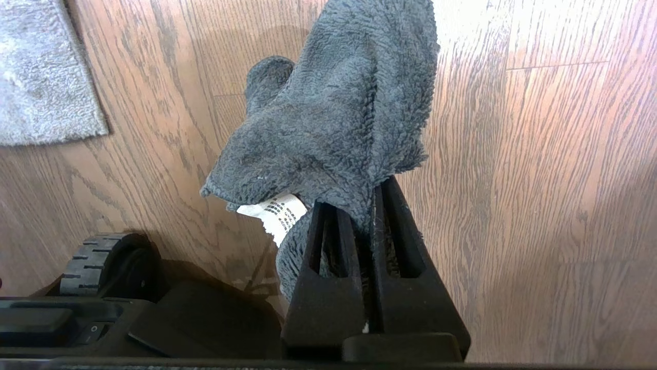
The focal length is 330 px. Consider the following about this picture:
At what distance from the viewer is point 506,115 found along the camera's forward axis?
1.330 ft

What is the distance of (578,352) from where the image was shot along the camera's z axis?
559 mm

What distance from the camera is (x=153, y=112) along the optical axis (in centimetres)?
42.5

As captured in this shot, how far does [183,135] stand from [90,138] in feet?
0.423

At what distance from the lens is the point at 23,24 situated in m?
0.376

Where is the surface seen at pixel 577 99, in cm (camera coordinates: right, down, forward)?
(29.9, -10.4, 39.5)

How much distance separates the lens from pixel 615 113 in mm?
401

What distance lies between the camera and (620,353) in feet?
1.823

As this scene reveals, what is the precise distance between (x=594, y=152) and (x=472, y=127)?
0.164 meters

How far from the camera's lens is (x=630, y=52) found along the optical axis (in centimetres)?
37.4

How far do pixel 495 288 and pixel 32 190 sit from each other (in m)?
0.707

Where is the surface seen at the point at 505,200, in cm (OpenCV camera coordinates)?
(24.1, 2.0, 45.1)

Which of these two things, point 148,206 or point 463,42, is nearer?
point 463,42

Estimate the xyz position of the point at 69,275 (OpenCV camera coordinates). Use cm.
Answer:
(-34.6, 12.0, 43.7)

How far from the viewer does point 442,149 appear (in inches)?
16.78

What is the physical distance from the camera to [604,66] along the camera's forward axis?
381 mm

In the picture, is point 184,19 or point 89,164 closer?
point 184,19

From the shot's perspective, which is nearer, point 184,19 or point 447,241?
point 184,19

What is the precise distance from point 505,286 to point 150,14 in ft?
2.000

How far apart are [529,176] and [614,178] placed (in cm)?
11.3

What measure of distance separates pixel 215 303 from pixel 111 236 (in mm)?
181
